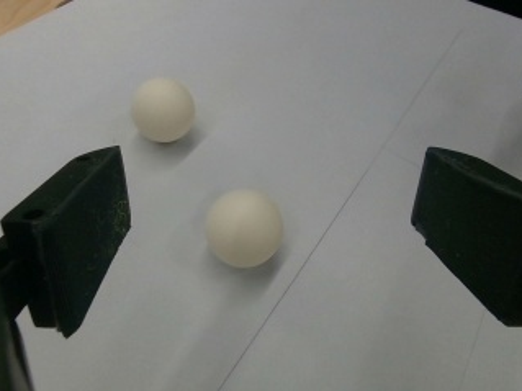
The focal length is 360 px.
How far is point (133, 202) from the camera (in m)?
0.211
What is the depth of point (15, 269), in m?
0.067
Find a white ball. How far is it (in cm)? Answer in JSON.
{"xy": [244, 220], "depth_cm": 16.8}
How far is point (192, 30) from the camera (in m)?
0.309
